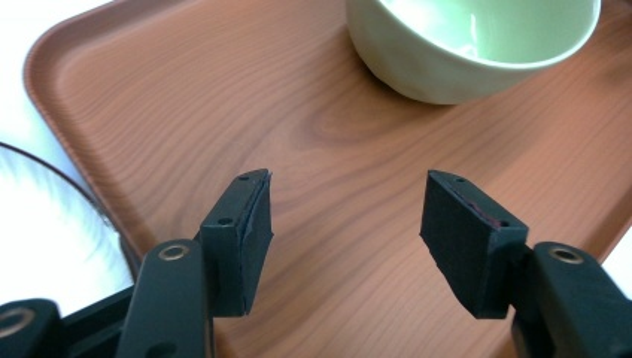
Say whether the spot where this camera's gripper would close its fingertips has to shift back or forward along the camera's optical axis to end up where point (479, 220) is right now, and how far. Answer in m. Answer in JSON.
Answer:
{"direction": "back", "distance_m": 0.039}

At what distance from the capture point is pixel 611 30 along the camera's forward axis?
244 mm

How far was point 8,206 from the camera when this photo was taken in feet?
0.437

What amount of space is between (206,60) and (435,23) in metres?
0.145

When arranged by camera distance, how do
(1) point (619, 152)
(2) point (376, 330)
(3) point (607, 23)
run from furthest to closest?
(3) point (607, 23)
(1) point (619, 152)
(2) point (376, 330)

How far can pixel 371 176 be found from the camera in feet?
0.571

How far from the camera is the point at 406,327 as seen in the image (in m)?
0.152

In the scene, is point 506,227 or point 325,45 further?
point 325,45

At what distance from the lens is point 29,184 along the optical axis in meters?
0.130

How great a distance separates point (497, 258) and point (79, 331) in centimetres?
8.7

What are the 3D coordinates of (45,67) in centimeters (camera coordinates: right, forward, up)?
(-13.4, 15.9, 5.5)

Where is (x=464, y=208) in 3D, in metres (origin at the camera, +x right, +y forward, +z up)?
(0.037, 0.081, -0.007)

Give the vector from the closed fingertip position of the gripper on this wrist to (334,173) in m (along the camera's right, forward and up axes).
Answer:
(0.000, 0.057, 0.010)

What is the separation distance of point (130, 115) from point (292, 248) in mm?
106

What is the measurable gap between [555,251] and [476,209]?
1.8 cm

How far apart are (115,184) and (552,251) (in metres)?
0.166

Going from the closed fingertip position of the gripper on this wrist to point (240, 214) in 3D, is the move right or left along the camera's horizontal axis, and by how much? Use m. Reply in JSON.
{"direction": "left", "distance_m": 0.027}

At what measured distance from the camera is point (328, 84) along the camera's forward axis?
18.8cm

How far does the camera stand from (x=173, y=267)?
63 millimetres

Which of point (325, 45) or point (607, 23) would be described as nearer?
point (325, 45)

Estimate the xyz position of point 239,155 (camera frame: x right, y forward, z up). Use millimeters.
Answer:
(-39, 165, 12)

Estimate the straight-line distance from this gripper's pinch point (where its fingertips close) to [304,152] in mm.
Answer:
64

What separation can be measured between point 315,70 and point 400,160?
0.235ft

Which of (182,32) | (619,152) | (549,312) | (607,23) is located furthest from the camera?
(607,23)

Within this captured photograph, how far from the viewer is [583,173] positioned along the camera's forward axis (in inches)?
7.78

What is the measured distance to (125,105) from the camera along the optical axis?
16.4 centimetres
